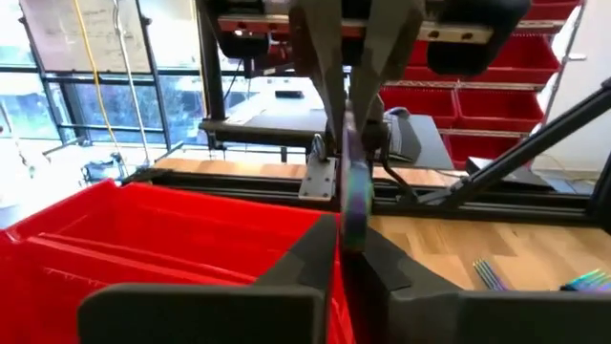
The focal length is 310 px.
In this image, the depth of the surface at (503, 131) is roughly 2.33 m.
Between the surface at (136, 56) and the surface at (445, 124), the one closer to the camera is the surface at (445, 124).
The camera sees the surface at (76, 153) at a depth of 3.37 m.
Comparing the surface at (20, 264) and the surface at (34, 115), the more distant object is the surface at (34, 115).
